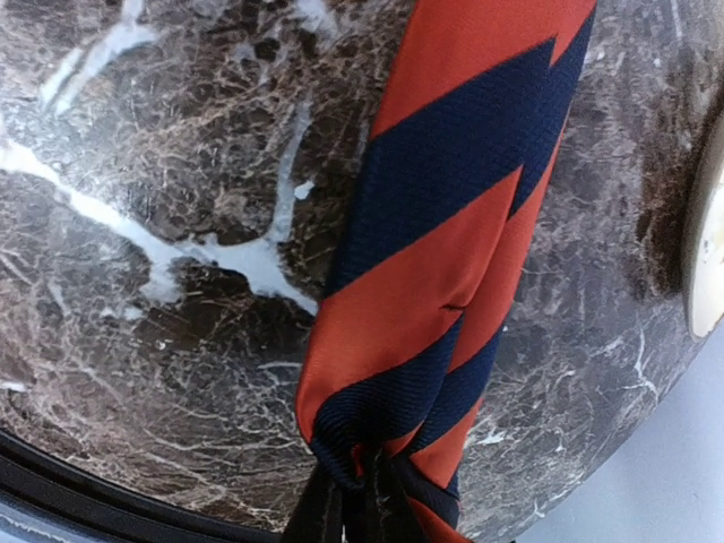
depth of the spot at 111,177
78 millimeters
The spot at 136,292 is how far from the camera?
93 millimeters
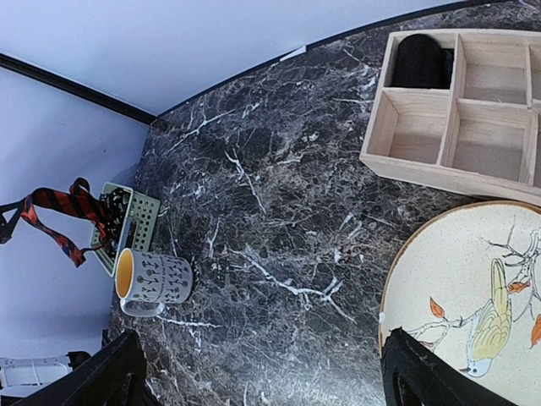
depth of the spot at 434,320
215 millimeters
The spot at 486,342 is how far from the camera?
175 millimeters
